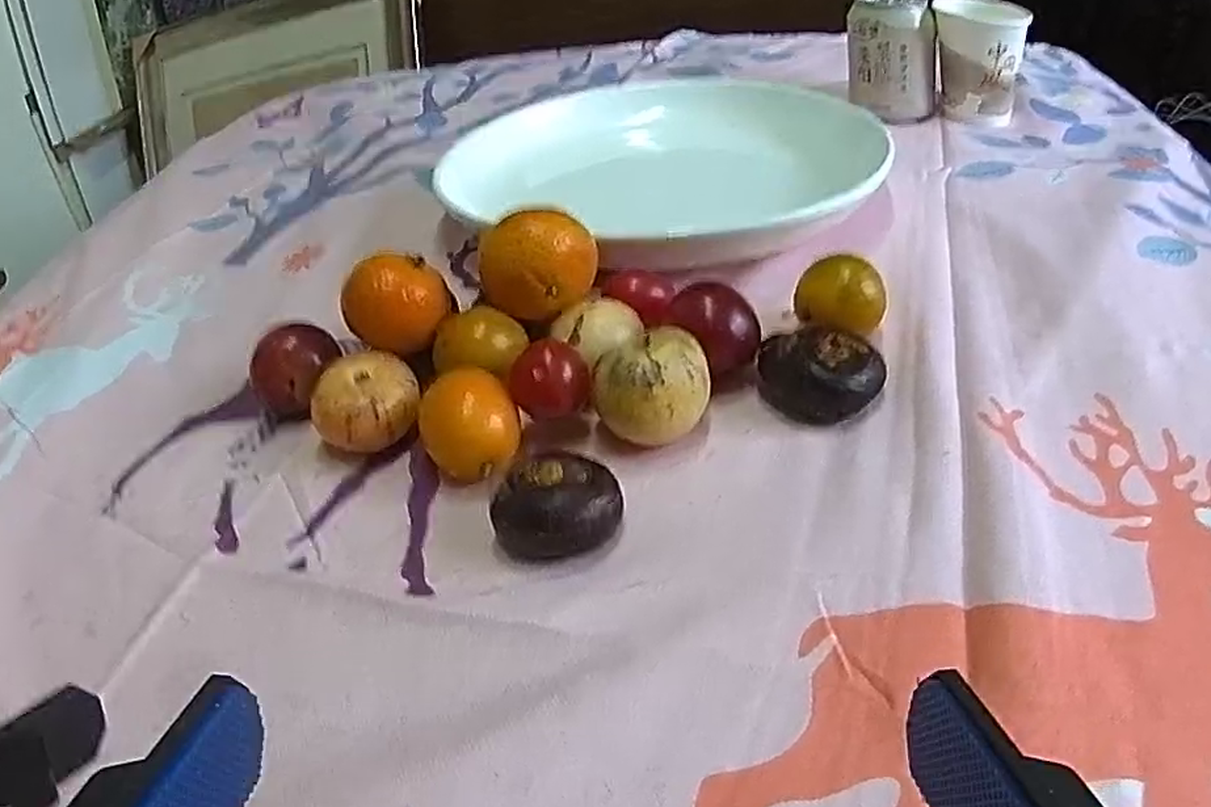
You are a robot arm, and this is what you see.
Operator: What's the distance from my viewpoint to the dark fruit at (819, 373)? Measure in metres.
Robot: around 0.276 metres
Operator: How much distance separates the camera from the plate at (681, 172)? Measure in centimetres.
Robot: around 45.7 centimetres
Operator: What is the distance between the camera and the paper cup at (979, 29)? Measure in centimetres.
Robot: around 44.0 centimetres
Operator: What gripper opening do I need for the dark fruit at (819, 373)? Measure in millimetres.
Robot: around 47 millimetres
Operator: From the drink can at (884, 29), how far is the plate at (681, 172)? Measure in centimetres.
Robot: around 19.2 centimetres
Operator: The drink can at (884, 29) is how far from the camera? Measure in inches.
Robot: around 18.5 inches
